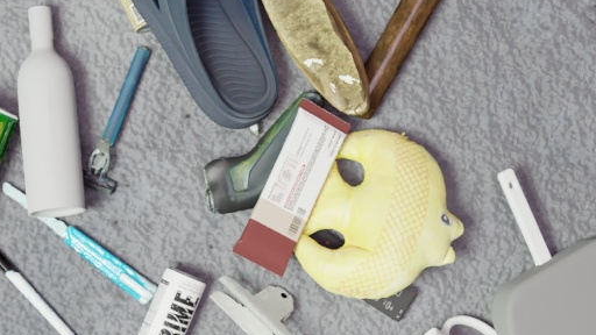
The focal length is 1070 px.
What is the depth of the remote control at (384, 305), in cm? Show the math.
Opposite edges: (312, 236), (411, 306)
Physical span parallel to the image plane ≈ 11.6 cm
Apparent span = √((411 - 312)² + (306 - 236)²) = 121 px
Depth = focal length · physical span / apparent span = 1070 · 11.6 / 121 = 102.6 cm
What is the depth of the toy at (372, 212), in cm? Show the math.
Opposite edges: (413, 140), (342, 296)
Physical span parallel to the image plane ≈ 16.1 cm
Apparent span = √((413 - 342)² + (296 - 140)²) = 171 px
Depth = focal length · physical span / apparent span = 1070 · 16.1 / 171 = 100.7 cm
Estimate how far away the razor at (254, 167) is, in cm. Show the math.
Opposite edges: (206, 189), (323, 103)
Physical span parallel to the image plane ≈ 13.7 cm
Apparent span = √((323 - 206)² + (189 - 103)²) = 145 px
Depth = focal length · physical span / apparent span = 1070 · 13.7 / 145 = 101.1 cm
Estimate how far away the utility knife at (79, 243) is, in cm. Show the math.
Opposite edges: (2, 185), (152, 298)
Physical span parallel to the image plane ≈ 17.8 cm
Apparent span = √((152 - 2)² + (298 - 185)²) = 188 px
Depth = focal length · physical span / apparent span = 1070 · 17.8 / 188 = 101.3 cm
